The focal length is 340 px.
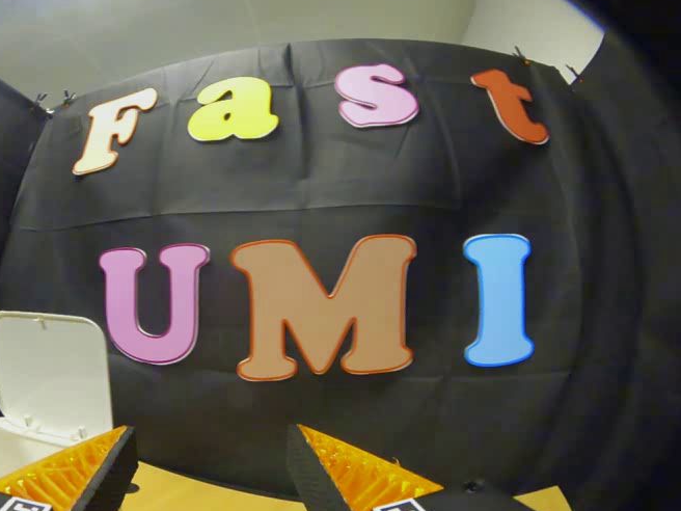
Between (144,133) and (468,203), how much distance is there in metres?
0.817

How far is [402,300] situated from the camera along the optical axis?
0.605 m

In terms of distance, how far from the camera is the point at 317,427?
560 millimetres

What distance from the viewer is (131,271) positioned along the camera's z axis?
25.20 inches

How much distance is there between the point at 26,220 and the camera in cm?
70.2

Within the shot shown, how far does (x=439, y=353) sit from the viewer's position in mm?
582

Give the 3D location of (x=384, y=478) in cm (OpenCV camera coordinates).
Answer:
(2.4, 8.4, 9.7)

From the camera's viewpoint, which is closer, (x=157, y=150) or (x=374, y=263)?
(x=374, y=263)

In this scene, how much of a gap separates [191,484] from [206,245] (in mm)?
599

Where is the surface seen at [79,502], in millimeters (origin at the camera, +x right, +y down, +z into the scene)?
(-66, 80, 50)

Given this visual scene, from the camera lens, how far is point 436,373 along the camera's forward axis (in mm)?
573

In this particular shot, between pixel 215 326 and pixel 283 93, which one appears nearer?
pixel 215 326

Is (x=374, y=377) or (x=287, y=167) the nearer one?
(x=374, y=377)

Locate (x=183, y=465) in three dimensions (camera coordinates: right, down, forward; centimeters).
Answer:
(-30.3, 52.1, 55.6)

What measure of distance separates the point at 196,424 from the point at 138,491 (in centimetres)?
21.9

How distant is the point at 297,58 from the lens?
83.6 centimetres

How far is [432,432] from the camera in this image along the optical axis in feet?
1.791

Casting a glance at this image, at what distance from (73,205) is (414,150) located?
0.869 metres

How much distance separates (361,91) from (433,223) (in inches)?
16.73

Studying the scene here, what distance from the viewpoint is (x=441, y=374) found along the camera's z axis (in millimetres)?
572

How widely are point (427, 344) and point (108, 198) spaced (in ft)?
2.673
